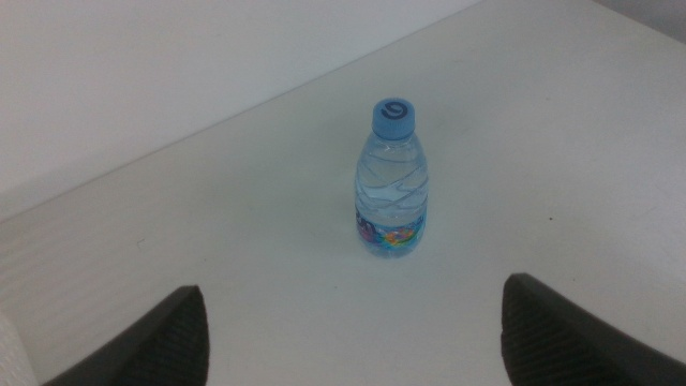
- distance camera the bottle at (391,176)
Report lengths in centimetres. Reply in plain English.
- The camera sees the bottle at (391,176) at a depth of 37.8cm.
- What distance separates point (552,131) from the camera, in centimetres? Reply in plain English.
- The z-distance from the camera to point (552,131) is 55.8cm.
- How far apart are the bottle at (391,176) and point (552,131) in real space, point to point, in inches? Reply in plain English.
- Point (552,131) lies at a distance from the bottle at (391,176) of about 10.9in.
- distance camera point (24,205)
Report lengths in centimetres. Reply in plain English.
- Point (24,205) sits 53.8cm from the camera.
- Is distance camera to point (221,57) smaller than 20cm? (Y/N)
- N.
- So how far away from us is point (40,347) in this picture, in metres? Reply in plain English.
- In camera coordinates, point (40,347) has a depth of 0.435m.
